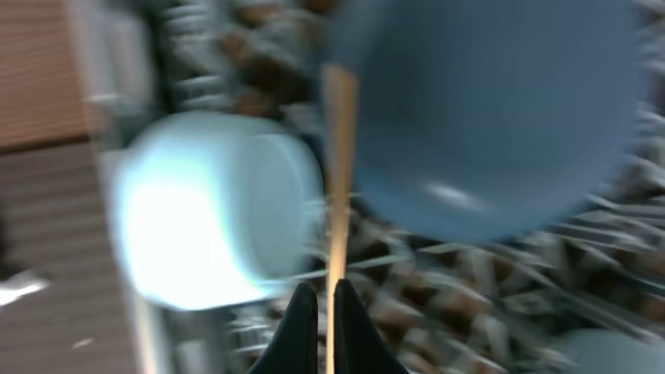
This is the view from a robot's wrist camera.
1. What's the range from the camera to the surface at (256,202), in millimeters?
175
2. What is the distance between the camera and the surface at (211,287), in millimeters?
167
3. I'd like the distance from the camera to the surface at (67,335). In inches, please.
11.2
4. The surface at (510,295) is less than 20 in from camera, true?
Yes
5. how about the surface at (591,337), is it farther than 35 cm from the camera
No
